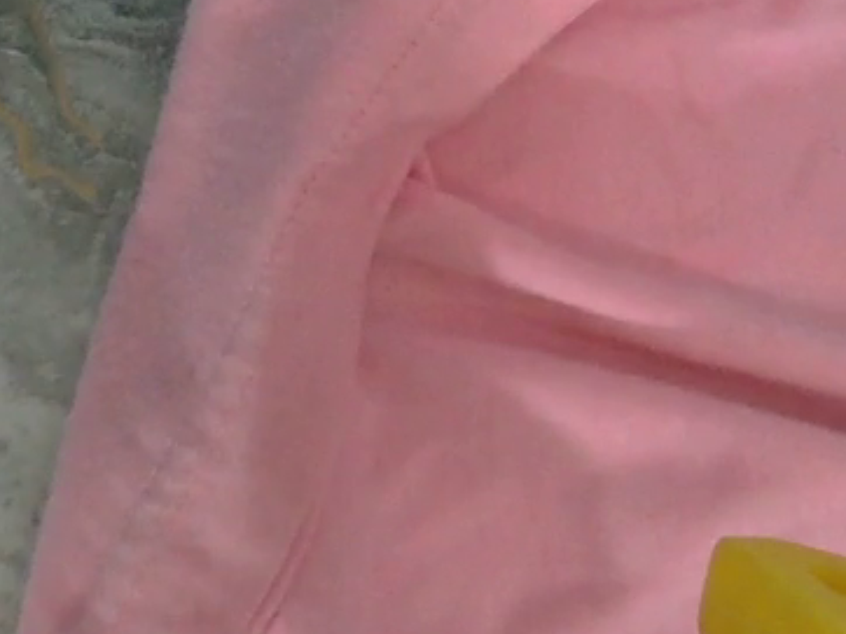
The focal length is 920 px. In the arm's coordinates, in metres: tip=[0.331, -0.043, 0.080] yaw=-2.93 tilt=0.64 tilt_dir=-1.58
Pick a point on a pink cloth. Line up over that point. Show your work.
Pink cloth: pixel (583, 237)
Going straight down, the gripper lands at: (257, 519)
Gap right in the image ~ 0.061 m
Gap up in the image ~ 0.049 m
Image right, in the arm's axes = (cos(yaw), sin(yaw)) = (cos(-2.93), sin(-2.93)) = (-0.978, -0.210)
Image up, in the arm's axes = (-sin(yaw), cos(yaw)) = (0.210, -0.978)
Move = gap right * image right + gap up * image up = 0.061 * (-0.978, -0.210) + 0.049 * (0.210, -0.978) = (-0.049, -0.061) m
Target = tip + move = (0.331, -0.043) + (-0.049, -0.061) = (0.282, -0.104) m
Length of the move = sqrt((-0.049)**2 + (-0.061)**2) = 0.078 m
Lined up before moving (within 0.02 m)? 0.078 >= 0.02, so no
